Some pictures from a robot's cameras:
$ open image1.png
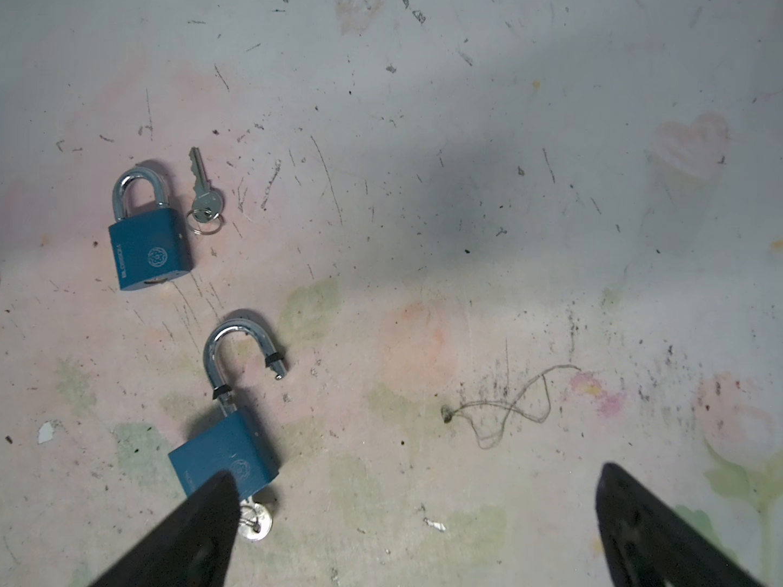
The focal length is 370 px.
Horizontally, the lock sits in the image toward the left.
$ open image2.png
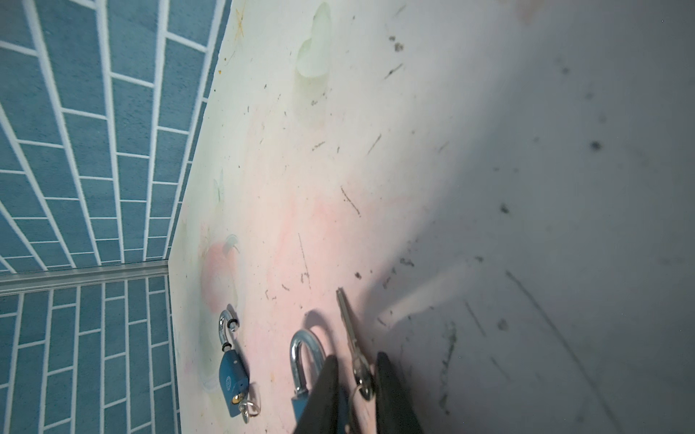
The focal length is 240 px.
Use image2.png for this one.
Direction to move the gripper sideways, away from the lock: right.
